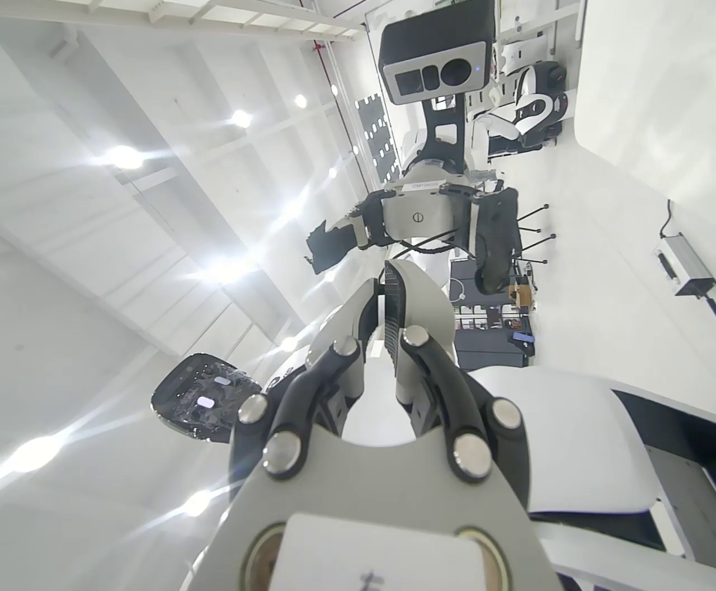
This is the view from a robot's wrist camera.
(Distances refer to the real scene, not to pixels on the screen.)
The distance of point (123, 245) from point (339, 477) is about 4.76 m.
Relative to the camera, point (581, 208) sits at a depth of 2.19 m.
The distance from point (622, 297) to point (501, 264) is 2.22 m.
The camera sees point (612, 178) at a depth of 1.70 m.
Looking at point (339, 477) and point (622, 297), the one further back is point (622, 297).
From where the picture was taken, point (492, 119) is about 2.64 m away.
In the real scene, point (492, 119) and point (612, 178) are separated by 1.42 m, point to point.
